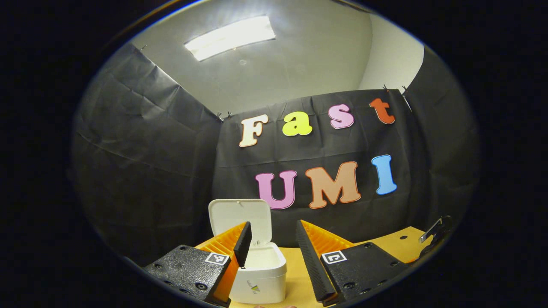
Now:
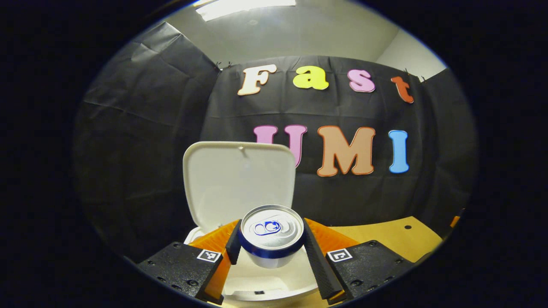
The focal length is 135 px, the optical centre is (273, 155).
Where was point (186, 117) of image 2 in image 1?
[199, 168]
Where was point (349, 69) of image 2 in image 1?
[329, 107]
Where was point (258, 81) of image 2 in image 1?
[255, 133]
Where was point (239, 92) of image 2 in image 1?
[240, 144]
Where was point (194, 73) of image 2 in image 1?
[200, 129]
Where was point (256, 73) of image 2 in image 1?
[252, 124]
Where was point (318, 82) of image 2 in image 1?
[303, 128]
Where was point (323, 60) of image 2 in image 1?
[306, 102]
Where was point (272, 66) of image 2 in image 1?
[264, 116]
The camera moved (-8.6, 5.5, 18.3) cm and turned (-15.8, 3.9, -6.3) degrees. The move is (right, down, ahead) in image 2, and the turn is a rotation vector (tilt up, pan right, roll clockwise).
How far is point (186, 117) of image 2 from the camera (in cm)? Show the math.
Match in image 1: (199, 168)
Lens distortion: too large to triangulate
Depth ~ 64.5 cm
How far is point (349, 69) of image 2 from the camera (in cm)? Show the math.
Match in image 1: (329, 107)
Lens distortion: too large to triangulate
Depth ~ 63.2 cm
